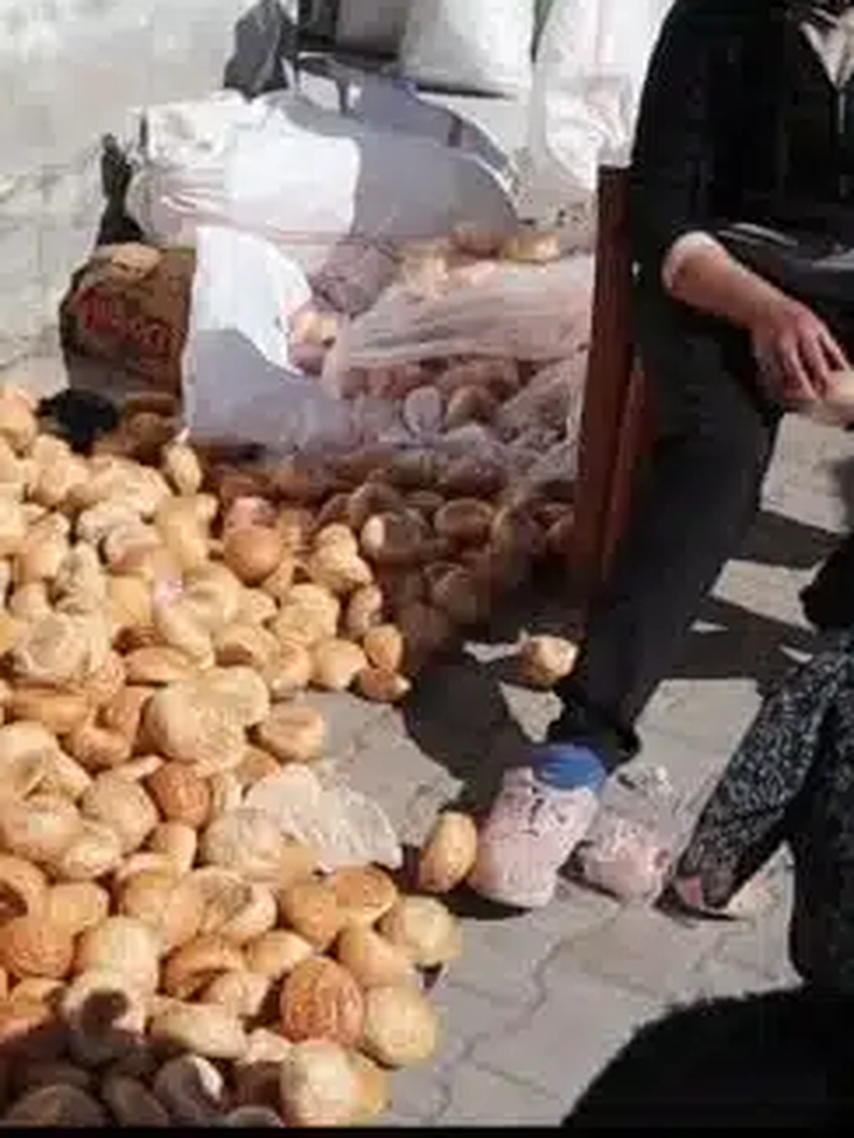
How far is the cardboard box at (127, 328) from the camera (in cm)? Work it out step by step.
Opposite edges: (146, 244), (146, 386)
Real size ≈ 32.8 cm
Apparent size = 386 - 244 = 142 px
Focal length ≈ 1980 px
Distance = focal length · real size / apparent size = 1980 · 32.8 / 142 = 457.4 cm
